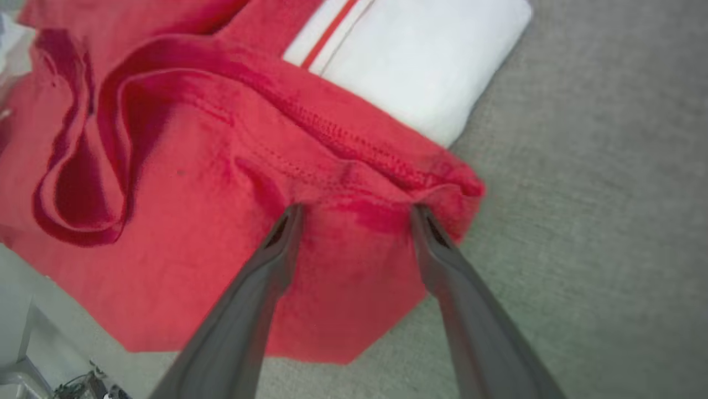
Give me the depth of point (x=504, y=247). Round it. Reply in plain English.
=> Point (x=504, y=247) lies at roughly 10 centimeters from the camera.
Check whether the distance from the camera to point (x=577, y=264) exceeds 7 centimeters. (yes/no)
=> yes
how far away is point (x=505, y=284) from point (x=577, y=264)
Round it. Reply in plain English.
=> The distance separating point (x=577, y=264) and point (x=505, y=284) is roughly 3 centimeters.
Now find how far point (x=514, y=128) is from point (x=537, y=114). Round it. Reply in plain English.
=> The direct distance between point (x=537, y=114) and point (x=514, y=128) works out to 1 centimeter.
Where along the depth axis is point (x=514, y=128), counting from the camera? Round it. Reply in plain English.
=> The image puts point (x=514, y=128) at a depth of 10 centimeters.
